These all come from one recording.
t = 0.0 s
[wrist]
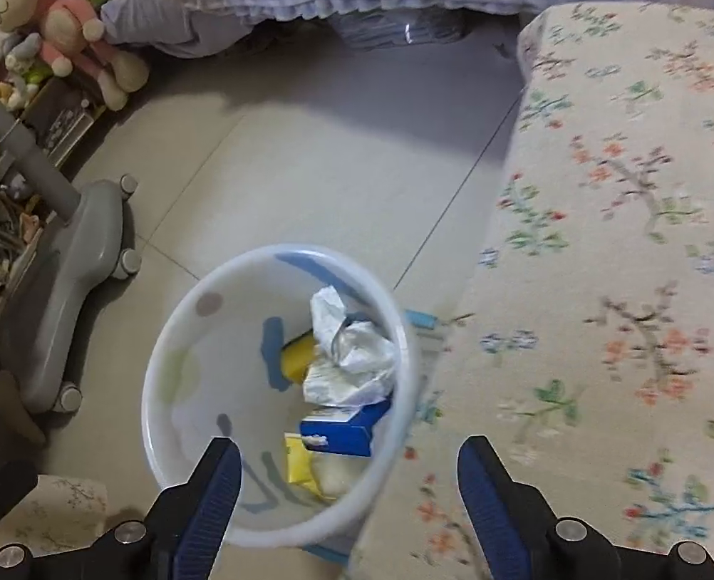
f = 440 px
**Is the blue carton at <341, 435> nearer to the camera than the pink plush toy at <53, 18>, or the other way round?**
The blue carton

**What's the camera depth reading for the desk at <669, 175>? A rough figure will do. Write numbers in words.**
Eighteen centimetres

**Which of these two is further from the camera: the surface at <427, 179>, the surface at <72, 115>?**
The surface at <72, 115>

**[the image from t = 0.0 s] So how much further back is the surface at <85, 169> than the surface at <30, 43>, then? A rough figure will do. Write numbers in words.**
Thirty-seven centimetres

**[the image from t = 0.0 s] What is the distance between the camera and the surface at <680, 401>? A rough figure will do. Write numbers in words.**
Fourteen centimetres

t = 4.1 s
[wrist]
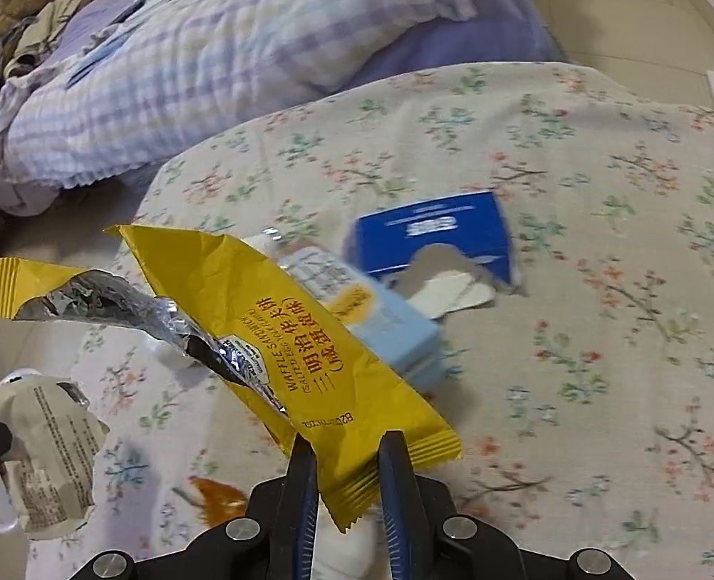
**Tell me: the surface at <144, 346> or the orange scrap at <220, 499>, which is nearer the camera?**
The orange scrap at <220, 499>

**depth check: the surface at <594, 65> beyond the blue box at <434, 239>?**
Yes

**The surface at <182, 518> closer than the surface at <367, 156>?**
Yes

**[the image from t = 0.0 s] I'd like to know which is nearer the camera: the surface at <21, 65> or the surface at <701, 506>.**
The surface at <701, 506>

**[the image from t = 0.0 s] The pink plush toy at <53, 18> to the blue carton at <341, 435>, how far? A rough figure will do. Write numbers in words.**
One hundred forty-six centimetres

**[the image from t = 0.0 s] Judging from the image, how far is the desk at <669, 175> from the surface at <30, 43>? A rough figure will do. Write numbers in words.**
One hundred fifty-six centimetres

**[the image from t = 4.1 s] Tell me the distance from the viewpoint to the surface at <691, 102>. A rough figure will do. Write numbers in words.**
Seventy-four centimetres

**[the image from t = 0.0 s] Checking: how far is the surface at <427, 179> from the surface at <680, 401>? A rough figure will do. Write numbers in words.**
Fifty-six centimetres

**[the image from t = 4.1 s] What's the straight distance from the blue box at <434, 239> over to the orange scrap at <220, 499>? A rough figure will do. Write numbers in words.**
Nineteen centimetres

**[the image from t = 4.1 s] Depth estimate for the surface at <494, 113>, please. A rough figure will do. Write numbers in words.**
Thirty-one centimetres

